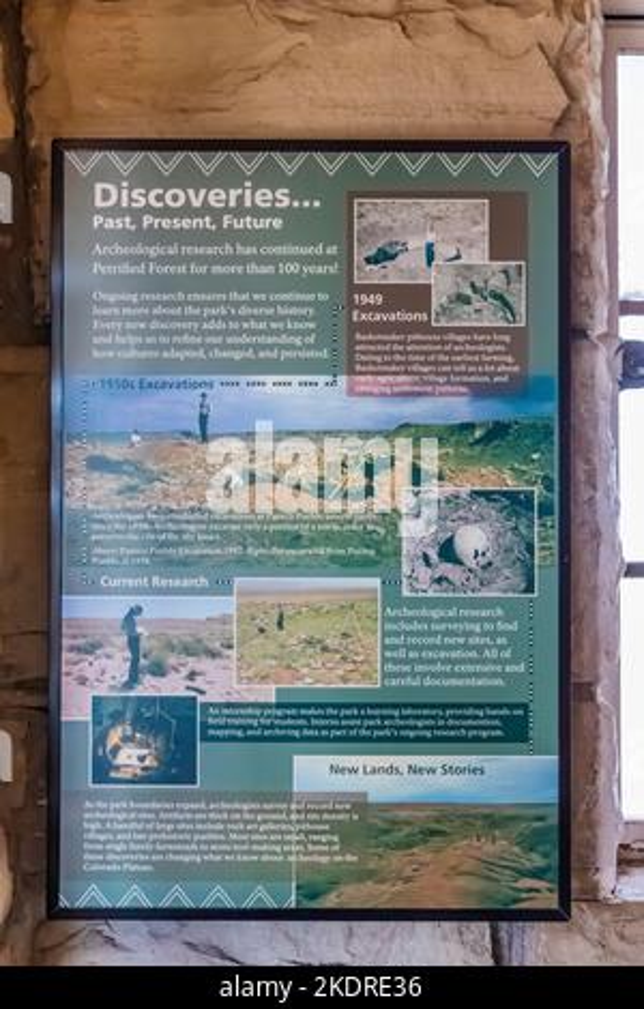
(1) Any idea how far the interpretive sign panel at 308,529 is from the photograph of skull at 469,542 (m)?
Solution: 0.19 m.
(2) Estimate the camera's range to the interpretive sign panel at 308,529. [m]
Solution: 1.79 m.
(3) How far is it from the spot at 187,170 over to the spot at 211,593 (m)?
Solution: 0.50 m.
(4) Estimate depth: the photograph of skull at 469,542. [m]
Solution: 1.79 m.
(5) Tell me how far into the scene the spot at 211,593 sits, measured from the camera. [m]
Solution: 1.80 m.
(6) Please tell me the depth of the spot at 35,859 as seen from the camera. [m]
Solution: 1.82 m.
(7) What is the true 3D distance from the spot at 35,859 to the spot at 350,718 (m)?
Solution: 0.42 m.
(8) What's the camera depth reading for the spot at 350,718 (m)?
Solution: 1.79 m.
